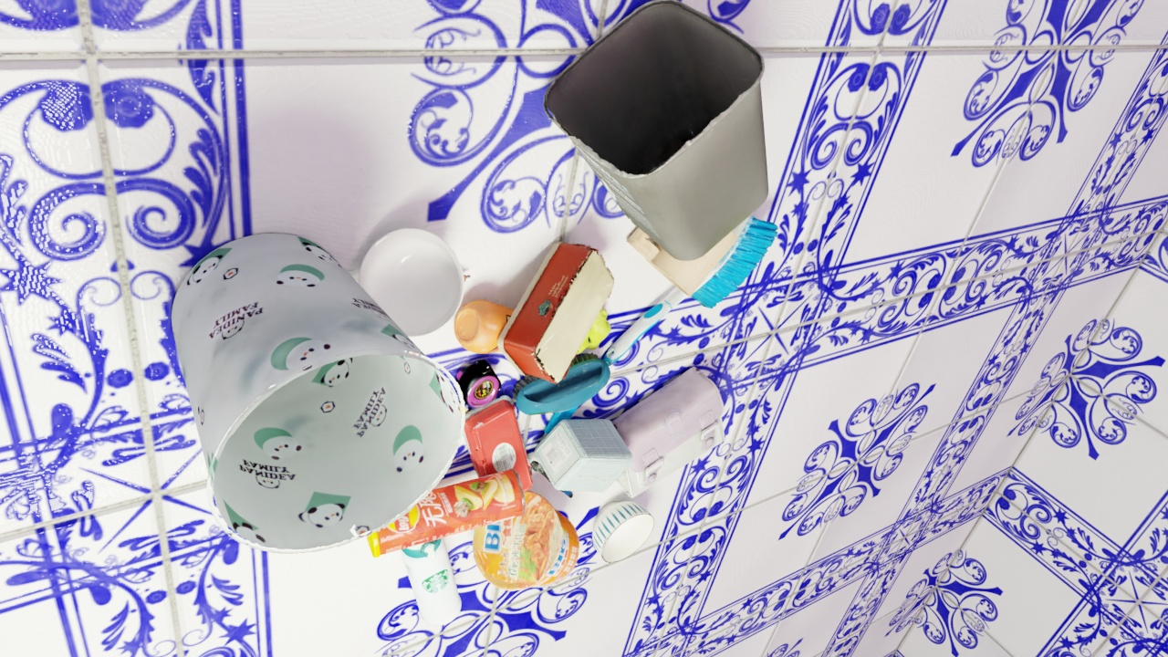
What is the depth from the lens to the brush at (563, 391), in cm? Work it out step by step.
Edges: (517, 409), (610, 372)
True size across the line of sight: about 14.1 cm
Size in pixels = sqrt((610 - 517)^2 + (409 - 372)^2) = 100 px
Focal length: about 840 px
Depth = focal length * true size / size in pixels = 840 * 14.1 / 100 = 118.4 cm
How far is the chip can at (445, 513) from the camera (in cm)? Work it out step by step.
Edges: (367, 537), (523, 492)
True size across the line of sight: about 22.4 cm
Size in pixels = sqrt((523 - 367)^2 + (537 - 492)^2) = 162 px
Depth = focal length * true size / size in pixels = 840 * 22.4 / 162 = 116.1 cm
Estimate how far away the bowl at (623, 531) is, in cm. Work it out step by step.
Edges: (618, 500), (618, 561)
True size across the line of sight: about 10.9 cm
Size in pixels = 561 - 500 = 61 px
Depth = focal length * true size / size in pixels = 840 * 10.9 / 61 = 150.1 cm
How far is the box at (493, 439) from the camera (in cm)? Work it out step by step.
Edges: (499, 399), (522, 490)
True size across the line of sight: about 13.7 cm
Size in pixels = sqrt((522 - 499)^2 + (490 - 399)^2) = 94 px
Depth = focal length * true size / size in pixels = 840 * 13.7 / 94 = 122.4 cm
